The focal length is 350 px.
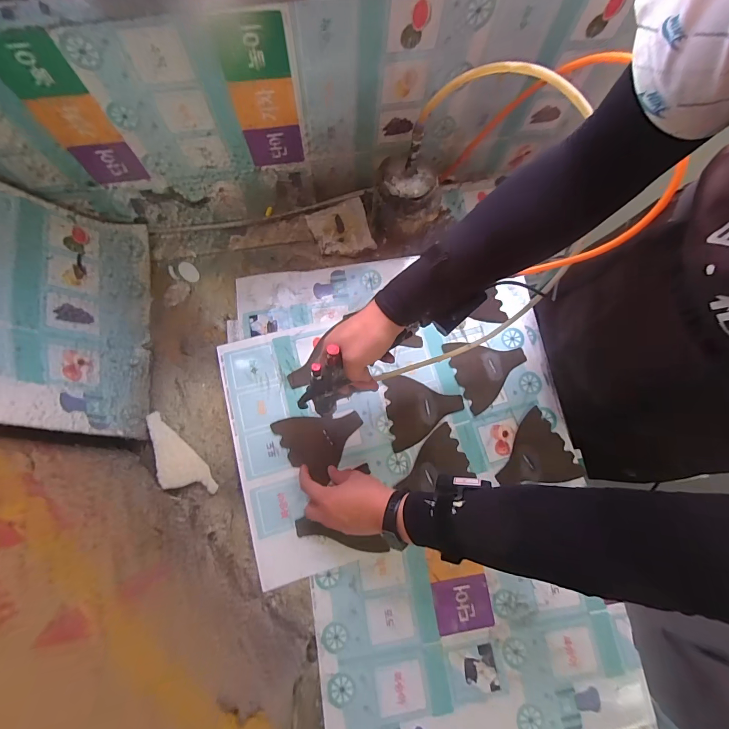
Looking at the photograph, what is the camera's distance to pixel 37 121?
0.455 m

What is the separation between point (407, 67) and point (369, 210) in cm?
20.2

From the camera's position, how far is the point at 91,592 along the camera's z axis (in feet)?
1.072

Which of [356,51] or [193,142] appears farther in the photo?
[193,142]

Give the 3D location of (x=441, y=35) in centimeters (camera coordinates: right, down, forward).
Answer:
(9.6, -41.2, 44.0)

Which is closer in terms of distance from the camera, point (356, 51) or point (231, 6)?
point (231, 6)

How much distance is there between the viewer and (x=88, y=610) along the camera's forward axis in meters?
0.312

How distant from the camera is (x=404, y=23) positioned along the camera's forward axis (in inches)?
16.59

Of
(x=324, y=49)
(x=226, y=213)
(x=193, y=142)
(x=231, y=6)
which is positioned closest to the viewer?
(x=231, y=6)

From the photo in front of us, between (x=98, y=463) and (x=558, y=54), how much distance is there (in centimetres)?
84.4

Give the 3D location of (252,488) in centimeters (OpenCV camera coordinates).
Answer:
(-16.9, 18.6, 52.9)

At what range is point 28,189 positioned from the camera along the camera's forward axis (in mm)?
539

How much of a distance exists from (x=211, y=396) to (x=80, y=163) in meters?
0.394

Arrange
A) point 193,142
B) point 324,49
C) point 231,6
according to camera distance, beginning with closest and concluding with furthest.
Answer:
1. point 231,6
2. point 324,49
3. point 193,142

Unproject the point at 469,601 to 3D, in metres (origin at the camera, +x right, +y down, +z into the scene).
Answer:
(0.157, 0.355, 0.526)

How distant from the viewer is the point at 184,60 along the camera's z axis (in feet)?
1.363

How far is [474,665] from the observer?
1.663 ft

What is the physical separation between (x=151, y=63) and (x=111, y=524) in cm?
54.4

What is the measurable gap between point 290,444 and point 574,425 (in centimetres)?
46.2

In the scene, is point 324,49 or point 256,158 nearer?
point 324,49

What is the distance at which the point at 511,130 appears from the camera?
1.954 ft

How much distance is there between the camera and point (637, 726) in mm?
499

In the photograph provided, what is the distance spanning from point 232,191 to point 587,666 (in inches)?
37.07
